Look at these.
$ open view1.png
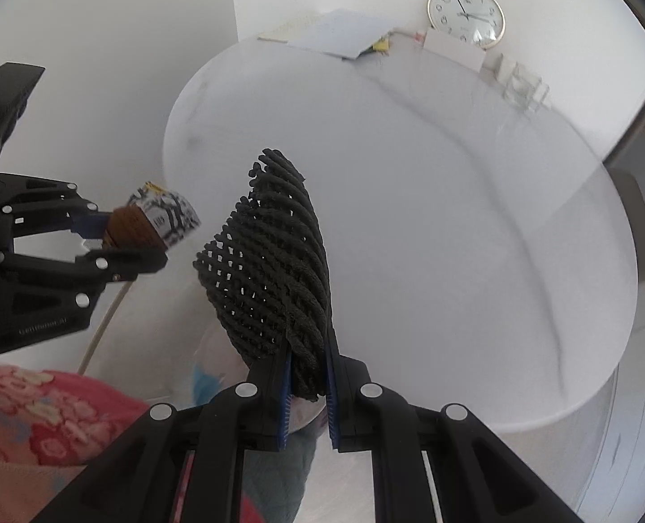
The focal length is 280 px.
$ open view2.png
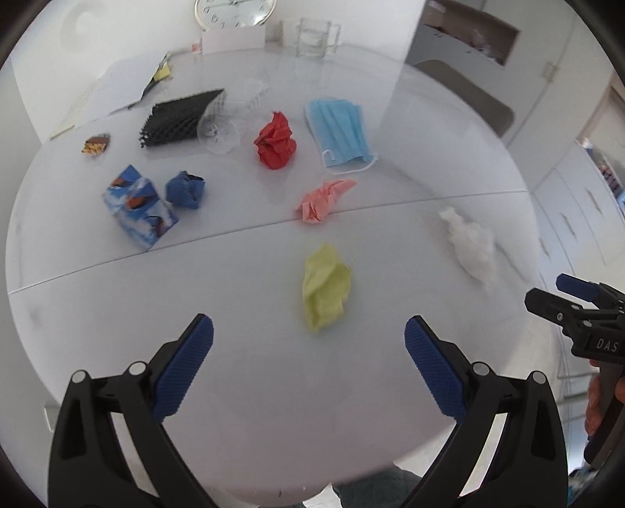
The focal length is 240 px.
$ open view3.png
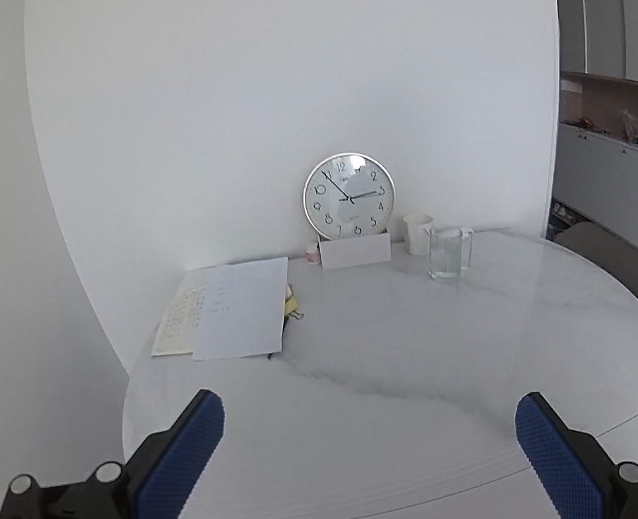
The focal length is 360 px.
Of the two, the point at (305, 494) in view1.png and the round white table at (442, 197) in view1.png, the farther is the point at (305, 494) in view1.png.
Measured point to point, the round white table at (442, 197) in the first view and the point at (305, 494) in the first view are 103.9 cm apart.
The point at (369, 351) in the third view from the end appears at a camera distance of 26.0 cm.
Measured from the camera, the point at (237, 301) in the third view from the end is 12.6 cm away.
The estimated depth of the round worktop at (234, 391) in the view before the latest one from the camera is 15.6 cm.
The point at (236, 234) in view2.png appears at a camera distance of 21.8 cm.
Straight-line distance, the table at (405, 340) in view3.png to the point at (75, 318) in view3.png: 102.2 cm.
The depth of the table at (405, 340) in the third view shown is 70.4 cm.
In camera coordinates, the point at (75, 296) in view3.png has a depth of 100.6 cm.
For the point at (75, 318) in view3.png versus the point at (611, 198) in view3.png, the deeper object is the point at (611, 198) in view3.png.
